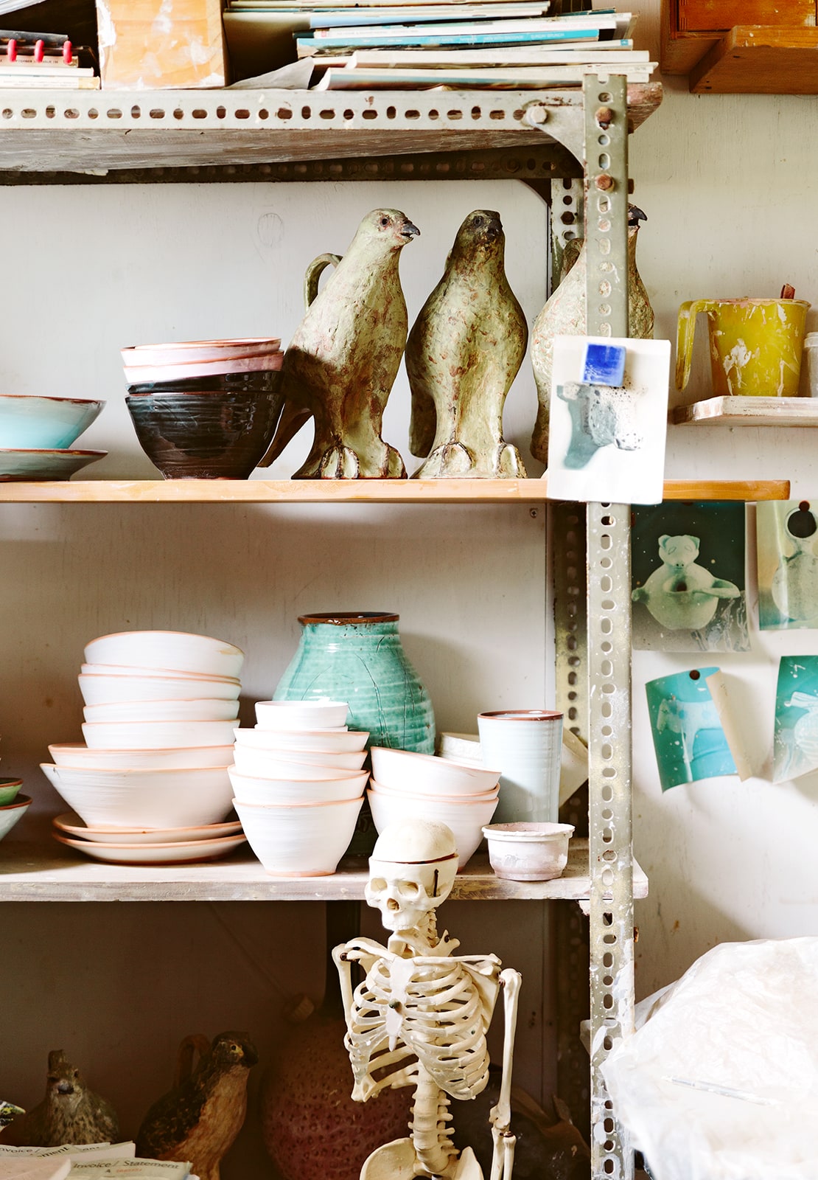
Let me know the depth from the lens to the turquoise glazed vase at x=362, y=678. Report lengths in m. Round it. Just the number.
1.6
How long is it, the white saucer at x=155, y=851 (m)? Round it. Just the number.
0.2
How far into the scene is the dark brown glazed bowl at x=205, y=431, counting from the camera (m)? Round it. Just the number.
1.6
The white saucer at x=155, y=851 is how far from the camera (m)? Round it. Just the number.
1.6
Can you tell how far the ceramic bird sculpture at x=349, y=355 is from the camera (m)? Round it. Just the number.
1.6
